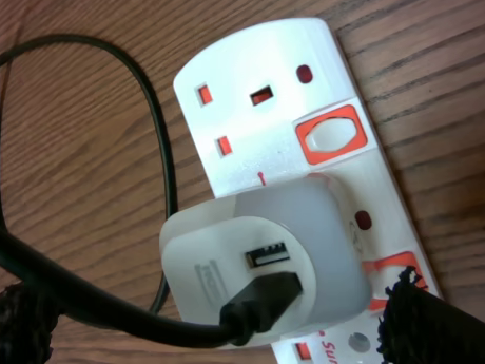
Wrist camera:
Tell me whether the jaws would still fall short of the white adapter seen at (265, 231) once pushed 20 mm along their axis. no
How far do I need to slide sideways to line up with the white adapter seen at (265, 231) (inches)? right 0.5 in
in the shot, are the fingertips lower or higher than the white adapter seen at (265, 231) lower
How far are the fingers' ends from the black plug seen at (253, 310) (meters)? ~0.017 m
